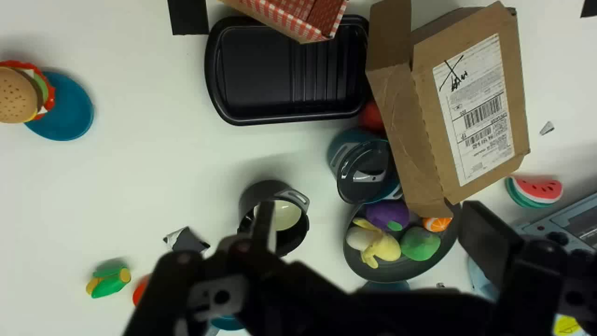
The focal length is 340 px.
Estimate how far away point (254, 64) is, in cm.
49.7
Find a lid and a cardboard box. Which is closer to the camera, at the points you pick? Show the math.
Lid: at (365, 175), depth ≈ 51.0 cm
Cardboard box: at (444, 69), depth ≈ 43.6 cm
Compare the depths: 43.6 < 51.0
Closer to the camera: cardboard box
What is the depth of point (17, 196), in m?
0.527
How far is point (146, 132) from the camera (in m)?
0.521
